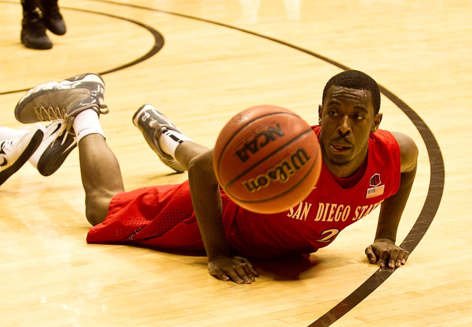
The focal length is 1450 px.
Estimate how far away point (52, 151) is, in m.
6.86
